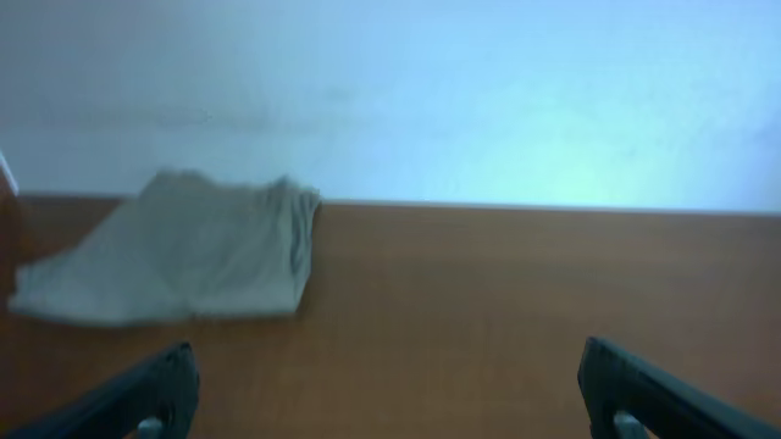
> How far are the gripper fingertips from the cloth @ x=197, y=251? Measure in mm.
433
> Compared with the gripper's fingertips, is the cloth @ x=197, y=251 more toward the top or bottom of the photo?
top
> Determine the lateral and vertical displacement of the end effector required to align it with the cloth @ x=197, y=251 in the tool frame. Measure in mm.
left: 229, down: 164
